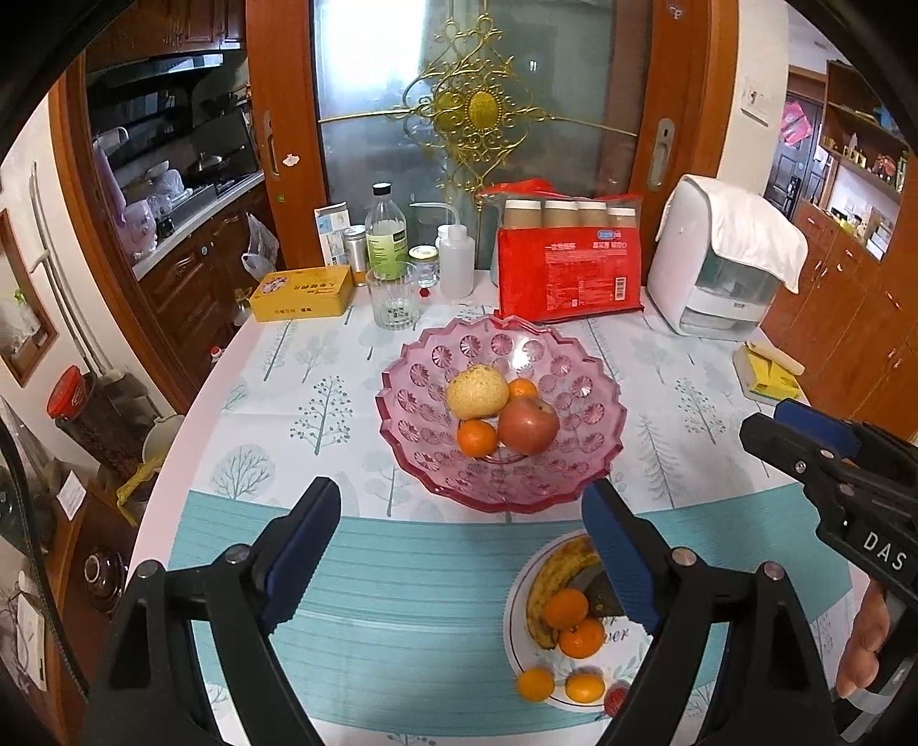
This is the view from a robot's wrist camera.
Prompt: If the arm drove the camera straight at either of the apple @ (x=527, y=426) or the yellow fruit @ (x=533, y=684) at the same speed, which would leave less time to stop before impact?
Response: The yellow fruit.

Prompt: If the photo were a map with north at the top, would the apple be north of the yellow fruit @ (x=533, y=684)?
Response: Yes.

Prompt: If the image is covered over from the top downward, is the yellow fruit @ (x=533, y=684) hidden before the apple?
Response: No.

